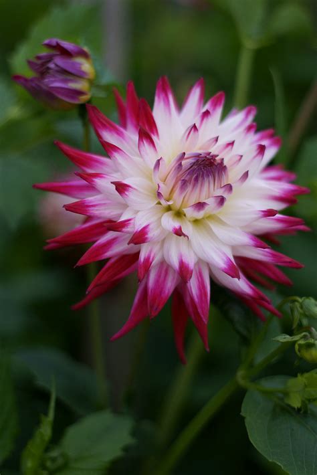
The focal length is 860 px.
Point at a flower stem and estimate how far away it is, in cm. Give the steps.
Pixel: (95, 305)
Edge pixels: (84, 104), (103, 407)
Size in pixels = √((103 − 84)² + (407 − 104)²) = 304 px
Physical size ≈ 15.8 cm
Distance from the camera = focal length × physical size / size in pixels = 860 × 15.8 / 304 = 44.7 cm
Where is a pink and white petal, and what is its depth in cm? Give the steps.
Pixel: (167, 120)
Edge pixels: (162, 77), (171, 158)
Size in pixels = √((171 − 162)² + (158 − 77)²) = 81 px
Physical size ≈ 3.6 cm
Distance from the camera = focal length × physical size / size in pixels = 860 × 3.6 / 81 = 38.2 cm
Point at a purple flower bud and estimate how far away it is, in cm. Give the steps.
Pixel: (59, 75)
Edge pixels: (26, 89), (91, 61)
Size in pixels = √((91 − 26)² + (89 − 61)²) = 71 px
Physical size ≈ 3.3 cm
Distance from the camera = focal length × physical size / size in pixels = 860 × 3.3 / 71 = 40.0 cm
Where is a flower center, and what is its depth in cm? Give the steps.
Pixel: (196, 178)
Edge pixels: (170, 195), (223, 159)
Size in pixels = √((223 − 170)² + (195 − 159)²) = 64 px
Physical size ≈ 2.7 cm
Distance from the camera = focal length × physical size / size in pixels = 860 × 2.7 / 64 = 36.3 cm
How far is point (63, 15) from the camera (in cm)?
49.4
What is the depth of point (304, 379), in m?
0.357
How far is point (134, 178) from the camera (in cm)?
36.4
